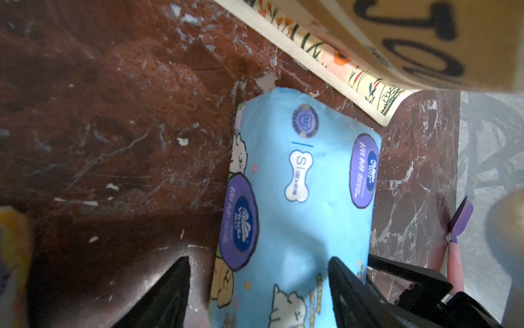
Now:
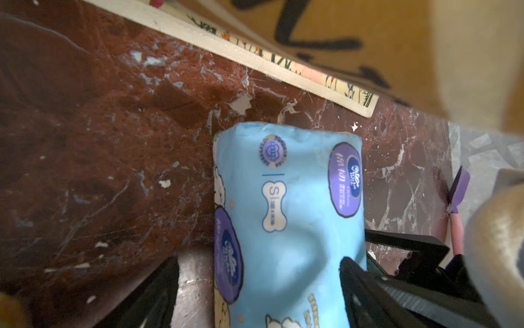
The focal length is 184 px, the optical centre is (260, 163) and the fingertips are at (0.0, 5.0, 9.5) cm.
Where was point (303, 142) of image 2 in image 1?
[334, 120]
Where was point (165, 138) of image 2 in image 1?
[190, 96]
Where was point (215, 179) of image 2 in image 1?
[234, 147]
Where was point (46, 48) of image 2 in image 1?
out of view
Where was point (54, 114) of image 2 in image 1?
[89, 46]
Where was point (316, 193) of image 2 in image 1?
[338, 175]
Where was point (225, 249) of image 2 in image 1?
[238, 215]
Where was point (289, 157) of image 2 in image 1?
[320, 131]
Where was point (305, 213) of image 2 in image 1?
[325, 190]
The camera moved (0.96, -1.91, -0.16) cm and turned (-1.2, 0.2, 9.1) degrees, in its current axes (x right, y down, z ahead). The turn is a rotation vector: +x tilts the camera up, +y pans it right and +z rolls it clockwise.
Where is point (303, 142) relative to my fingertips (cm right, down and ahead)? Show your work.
Match in image 1: (334, 120)
Lens distortion: small
Without the rotation = (334, 120) rotated by (1.2, -0.2, -9.1) degrees = (326, 105)
Shift in y = 105 - 142 = -37 px
Pixels from centre = 105 - 163 = -58 px
Depth = (focal length · move down - pixels from centre · move ahead) / shift = (184 · (-1.91) - (-58) · (-0.16)) / (-37) = (-351.44 - 9.28) / (-37) = -360.72 / (-37) = 9.7 cm
Right of the camera = (x - centre x) · depth / focal length = (303 - 260) · 9.7 / 184 = 2.3 cm
Down from the camera = (y - centre y) · depth / focal length = (142 - 163) · 9.7 / 184 = -1.1 cm
From the fingertips = (right, down, depth) - fingertips = (2.3, -1.1, 9.7) - (0.0, 5.0, 9.5) = (2.3, -6.1, 0.2) cm
Between the fingers? no
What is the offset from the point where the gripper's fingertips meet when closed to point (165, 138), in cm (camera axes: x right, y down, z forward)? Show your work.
Match in image 1: (190, 96)
Lens distortion: small, but non-square pixels can throw off triangulation
Estimated depth ≈ 11.6 cm
Right of the camera = (x - centre x) · depth / focal length = (165 - 260) · 11.6 / 184 = -6.0 cm
Down from the camera = (y - centre y) · depth / focal length = (138 - 163) · 11.6 / 184 = -1.6 cm
From the fingertips = (right, down, depth) - fingertips = (-6.0, -1.6, 11.6) - (0.0, 5.0, 9.5) = (-6.0, -6.6, 2.1) cm
Between the fingers? no
